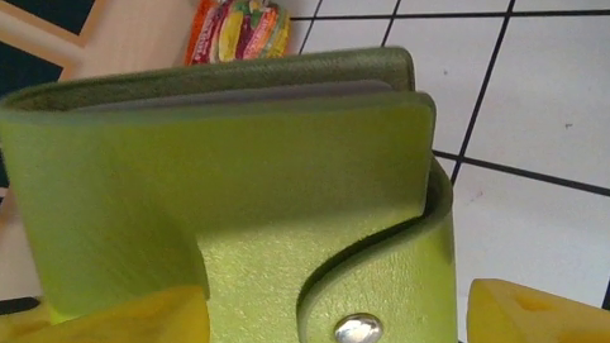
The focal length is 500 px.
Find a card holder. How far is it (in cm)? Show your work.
Location: (236, 196)
Endpoints: (39, 272), (453, 227)
Span in the image = √((453 − 39)² + (272 − 227)²) = 416 px
Physical span ≈ 8.0 cm
Distance from the camera = focal length × physical span / span in the image = 500 × 8.0 / 416 = 9.6 cm
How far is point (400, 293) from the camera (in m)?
0.099
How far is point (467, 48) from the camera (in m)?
0.336
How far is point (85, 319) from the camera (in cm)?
7.6
